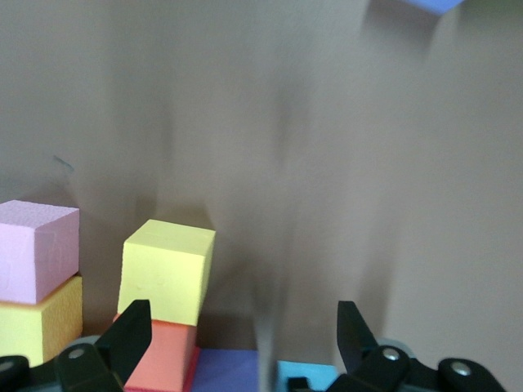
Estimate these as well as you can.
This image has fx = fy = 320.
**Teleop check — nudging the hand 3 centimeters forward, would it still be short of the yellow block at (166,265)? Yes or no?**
Yes

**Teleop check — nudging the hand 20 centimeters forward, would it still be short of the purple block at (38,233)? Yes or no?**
No

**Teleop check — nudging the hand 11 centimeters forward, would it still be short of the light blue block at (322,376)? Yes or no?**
Yes

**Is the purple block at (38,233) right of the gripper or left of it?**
left

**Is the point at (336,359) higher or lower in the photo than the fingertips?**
Lower

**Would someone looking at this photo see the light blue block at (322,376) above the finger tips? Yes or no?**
No

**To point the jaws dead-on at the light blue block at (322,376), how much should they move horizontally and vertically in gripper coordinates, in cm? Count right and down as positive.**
(+7.0, +13.5)

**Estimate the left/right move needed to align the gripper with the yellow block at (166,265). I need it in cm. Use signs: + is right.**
-6.0

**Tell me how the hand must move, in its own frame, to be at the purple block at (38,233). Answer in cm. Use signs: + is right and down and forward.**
(-15.9, -3.0, +7.4)

